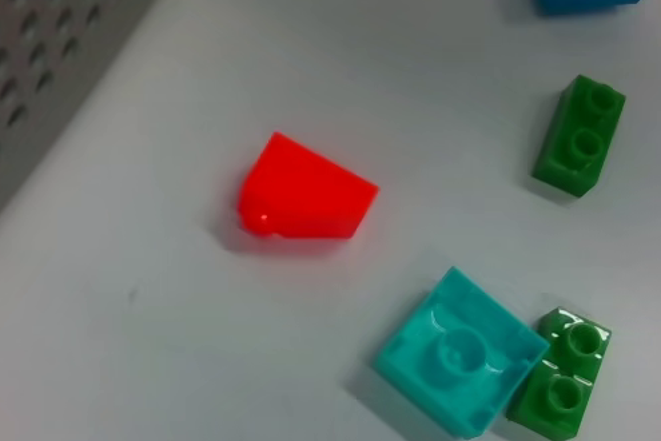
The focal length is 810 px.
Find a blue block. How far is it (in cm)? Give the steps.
Location: (462, 354)
Opposite edges: (420, 407), (501, 306)
Span in the image = √((501 − 420)² + (407 − 306)²) = 129 px
Actual span ≈ 3.4 cm
Distance from the camera = focal length × actual span / span in the image = 810 × 3.4 / 129 = 21.3 cm
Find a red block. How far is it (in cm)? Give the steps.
Location: (299, 194)
Opposite edges: (249, 174), (354, 230)
Span in the image = √((354 − 249)² + (230 − 174)²) = 119 px
Actual span ≈ 3.2 cm
Distance from the camera = focal length × actual span / span in the image = 810 × 3.2 / 119 = 21.8 cm
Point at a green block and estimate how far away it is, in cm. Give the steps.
Location: (572, 159)
Opposite edges: (561, 187), (600, 85)
Span in the image = √((600 − 561)² + (187 − 85)²) = 109 px
Actual span ≈ 3.2 cm
Distance from the camera = focal length × actual span / span in the image = 810 × 3.2 / 109 = 23.8 cm
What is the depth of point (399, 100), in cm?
23.7
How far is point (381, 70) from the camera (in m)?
0.239
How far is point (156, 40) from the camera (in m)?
0.233
